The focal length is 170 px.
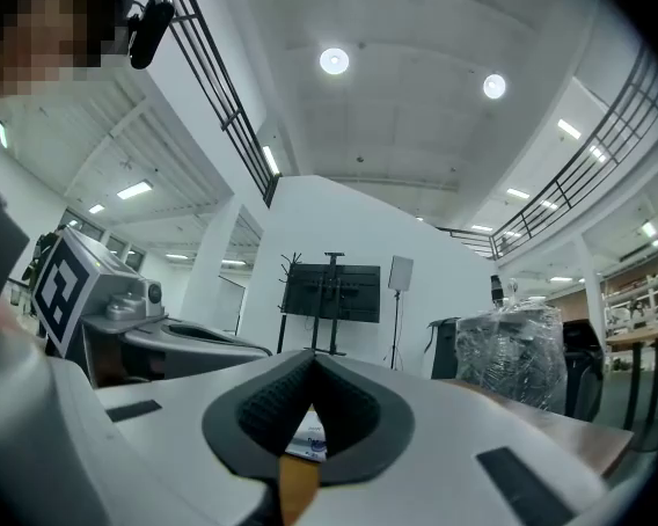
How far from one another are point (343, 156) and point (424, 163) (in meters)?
2.452

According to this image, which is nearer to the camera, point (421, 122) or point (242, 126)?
point (242, 126)

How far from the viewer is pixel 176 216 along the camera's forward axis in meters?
2.626

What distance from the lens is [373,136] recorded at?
13.678 feet

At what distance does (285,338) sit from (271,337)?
23.7 cm

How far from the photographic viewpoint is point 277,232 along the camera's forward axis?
2.783m

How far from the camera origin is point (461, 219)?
217.62 inches

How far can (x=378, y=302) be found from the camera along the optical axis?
76.90 inches

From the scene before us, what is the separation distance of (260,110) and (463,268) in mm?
4459

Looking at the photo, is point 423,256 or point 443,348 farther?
point 423,256

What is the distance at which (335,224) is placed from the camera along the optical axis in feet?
8.994

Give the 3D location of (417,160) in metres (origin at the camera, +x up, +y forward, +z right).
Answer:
(3.008, 4.518, 2.637)

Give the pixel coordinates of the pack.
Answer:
(307, 442)

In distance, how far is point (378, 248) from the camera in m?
2.540

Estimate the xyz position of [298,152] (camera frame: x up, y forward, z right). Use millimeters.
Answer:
(3005, 4268, -792)

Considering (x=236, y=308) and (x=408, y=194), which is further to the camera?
(x=408, y=194)

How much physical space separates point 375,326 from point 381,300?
342 mm

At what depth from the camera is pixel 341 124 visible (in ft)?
13.086
